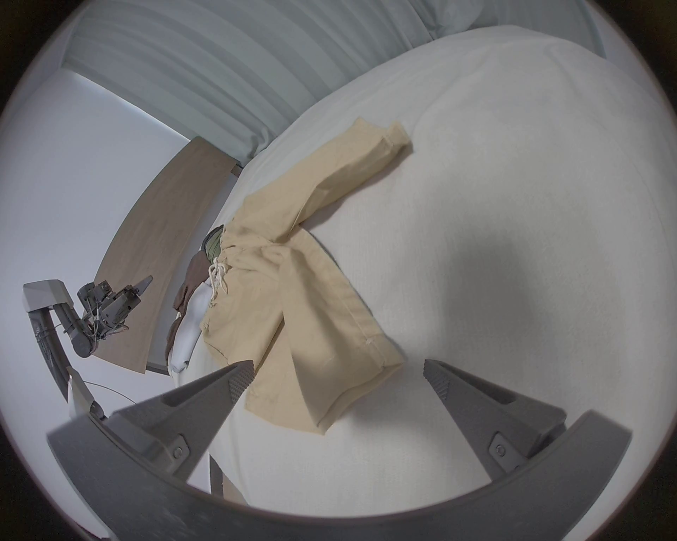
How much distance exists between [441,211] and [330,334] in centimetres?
12.3

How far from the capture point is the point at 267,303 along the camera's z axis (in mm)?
213

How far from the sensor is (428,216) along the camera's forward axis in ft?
0.42

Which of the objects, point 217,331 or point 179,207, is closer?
point 217,331

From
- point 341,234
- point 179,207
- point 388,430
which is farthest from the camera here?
point 179,207

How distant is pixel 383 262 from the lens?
0.14 metres

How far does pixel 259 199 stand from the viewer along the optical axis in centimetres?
33.6

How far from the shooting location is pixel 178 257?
0.81m

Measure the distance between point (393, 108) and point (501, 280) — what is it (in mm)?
329

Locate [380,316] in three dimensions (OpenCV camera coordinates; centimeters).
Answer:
(3.1, 3.2, 12.6)

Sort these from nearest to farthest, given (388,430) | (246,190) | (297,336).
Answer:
(388,430) < (297,336) < (246,190)

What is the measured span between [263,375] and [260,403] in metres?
0.03

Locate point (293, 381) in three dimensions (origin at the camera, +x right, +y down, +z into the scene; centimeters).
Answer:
(-4.1, 10.1, 15.2)

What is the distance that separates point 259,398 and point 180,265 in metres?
1.03

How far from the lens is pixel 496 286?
0.278 ft

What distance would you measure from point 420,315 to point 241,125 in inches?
58.09

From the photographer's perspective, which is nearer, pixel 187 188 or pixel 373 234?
pixel 373 234

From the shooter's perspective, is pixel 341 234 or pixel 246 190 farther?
pixel 246 190

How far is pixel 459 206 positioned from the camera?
0.378ft

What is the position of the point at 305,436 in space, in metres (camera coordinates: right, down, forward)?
(-0.027, 0.138, 0.120)

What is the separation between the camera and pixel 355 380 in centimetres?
10.6

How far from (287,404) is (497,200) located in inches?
9.34

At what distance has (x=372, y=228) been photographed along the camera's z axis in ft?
0.53
